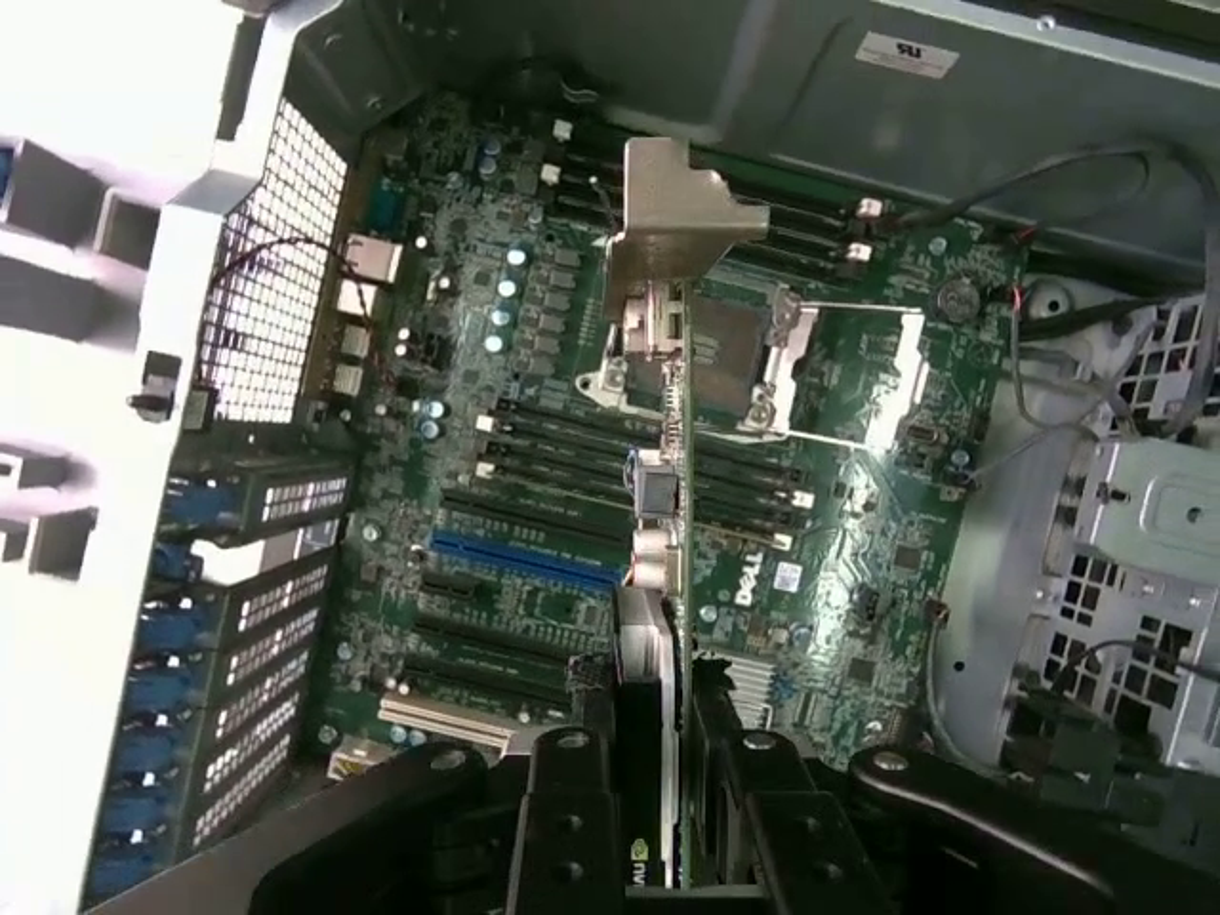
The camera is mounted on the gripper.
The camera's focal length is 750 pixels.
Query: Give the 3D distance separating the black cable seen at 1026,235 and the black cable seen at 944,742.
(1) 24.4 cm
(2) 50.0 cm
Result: 1
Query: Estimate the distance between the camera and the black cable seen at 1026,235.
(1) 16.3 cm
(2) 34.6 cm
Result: 2
